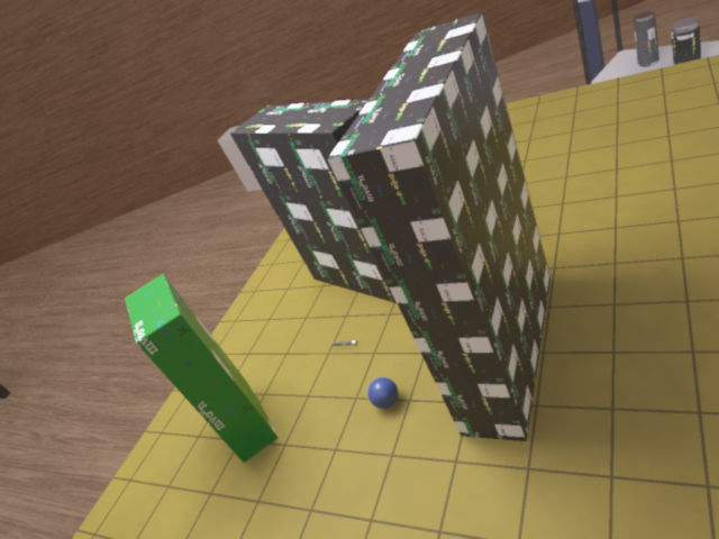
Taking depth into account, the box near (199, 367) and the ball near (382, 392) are 16.6 centimetres apart.
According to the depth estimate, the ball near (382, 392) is 51.0 centimetres from the camera.
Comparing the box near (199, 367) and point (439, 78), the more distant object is the box near (199, 367).
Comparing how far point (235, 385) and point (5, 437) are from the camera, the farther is point (5, 437).
